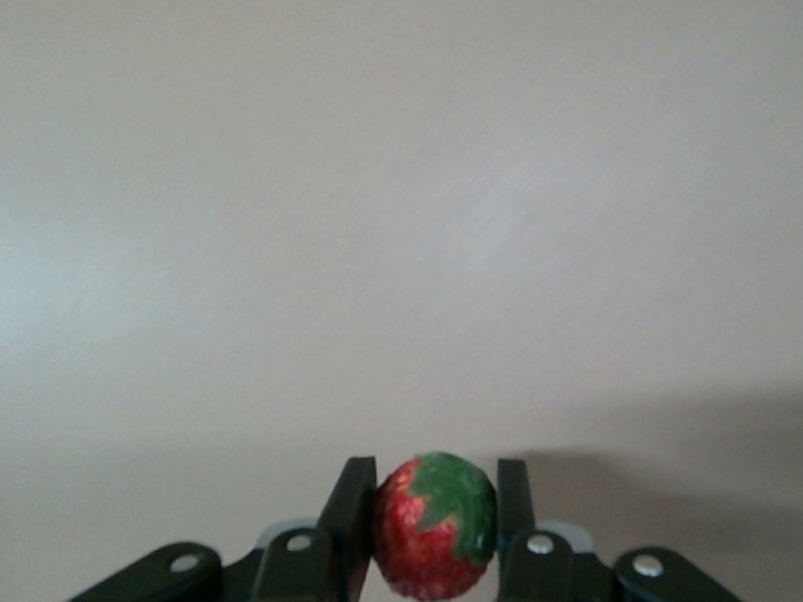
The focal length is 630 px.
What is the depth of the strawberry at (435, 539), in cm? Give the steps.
Actual span ~ 3.1 cm
Endpoints: (435, 453), (435, 599)
Span in pixels = 599 - 453 = 146 px
Depth = focal length * actual span / span in pixels = 630 * 3.1 / 146 = 13.4 cm
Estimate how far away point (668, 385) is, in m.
0.194
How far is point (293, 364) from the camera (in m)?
0.242
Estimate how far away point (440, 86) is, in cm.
22.6
